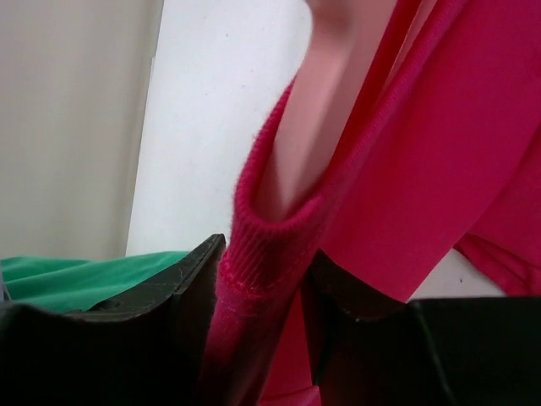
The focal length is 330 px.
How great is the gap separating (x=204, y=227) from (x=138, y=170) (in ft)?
0.639

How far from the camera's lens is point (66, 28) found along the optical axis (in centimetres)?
44.7

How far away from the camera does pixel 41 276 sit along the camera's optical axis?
0.939ft

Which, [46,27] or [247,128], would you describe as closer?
[247,128]

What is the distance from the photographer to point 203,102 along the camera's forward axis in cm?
43.9

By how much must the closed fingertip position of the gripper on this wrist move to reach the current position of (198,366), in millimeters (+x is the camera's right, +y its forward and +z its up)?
(-16, -52, -31)

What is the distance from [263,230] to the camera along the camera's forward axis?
8.5 cm

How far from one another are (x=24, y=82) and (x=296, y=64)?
0.360m

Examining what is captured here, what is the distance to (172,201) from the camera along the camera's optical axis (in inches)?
18.87

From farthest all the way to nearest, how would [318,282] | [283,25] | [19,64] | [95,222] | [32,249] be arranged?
1. [95,222]
2. [32,249]
3. [19,64]
4. [283,25]
5. [318,282]

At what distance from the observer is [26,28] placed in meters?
0.417

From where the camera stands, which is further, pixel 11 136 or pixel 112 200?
pixel 112 200

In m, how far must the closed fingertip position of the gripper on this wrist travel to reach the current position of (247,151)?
0.252

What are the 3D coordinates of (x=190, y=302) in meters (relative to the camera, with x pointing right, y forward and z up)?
(-0.022, 0.089, -0.026)

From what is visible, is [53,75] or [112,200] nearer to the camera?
[53,75]

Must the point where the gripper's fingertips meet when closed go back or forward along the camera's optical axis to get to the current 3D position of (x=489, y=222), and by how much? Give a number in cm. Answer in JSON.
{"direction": "forward", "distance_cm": 7.5}

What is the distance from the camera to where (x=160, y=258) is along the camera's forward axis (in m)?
0.366

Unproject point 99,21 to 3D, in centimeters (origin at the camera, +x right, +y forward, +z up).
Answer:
(-25.2, 47.5, 27.0)

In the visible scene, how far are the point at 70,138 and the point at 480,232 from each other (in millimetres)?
526

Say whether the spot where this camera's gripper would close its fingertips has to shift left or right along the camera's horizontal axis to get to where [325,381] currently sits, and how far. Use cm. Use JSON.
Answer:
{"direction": "right", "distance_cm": 1.7}

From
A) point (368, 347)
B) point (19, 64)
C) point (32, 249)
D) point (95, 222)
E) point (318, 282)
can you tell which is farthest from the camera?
point (95, 222)

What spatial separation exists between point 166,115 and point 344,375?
1.622ft

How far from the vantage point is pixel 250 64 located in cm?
38.5

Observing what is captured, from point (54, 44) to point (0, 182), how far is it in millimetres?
199

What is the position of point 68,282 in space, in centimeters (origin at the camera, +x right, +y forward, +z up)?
(-18.4, 29.5, -6.8)

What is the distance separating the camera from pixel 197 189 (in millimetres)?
444

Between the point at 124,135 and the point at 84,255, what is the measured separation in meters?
0.207
